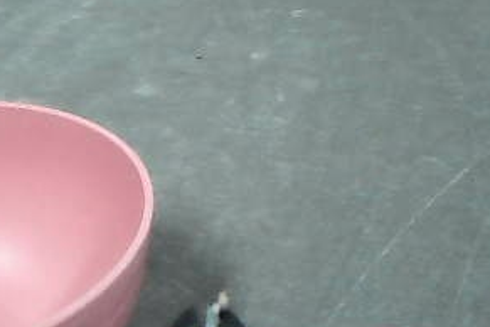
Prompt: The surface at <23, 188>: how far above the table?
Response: 4.2 cm

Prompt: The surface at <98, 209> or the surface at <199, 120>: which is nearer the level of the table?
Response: the surface at <199, 120>

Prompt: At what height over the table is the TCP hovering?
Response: 12.1 cm

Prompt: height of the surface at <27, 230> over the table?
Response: 2.7 cm

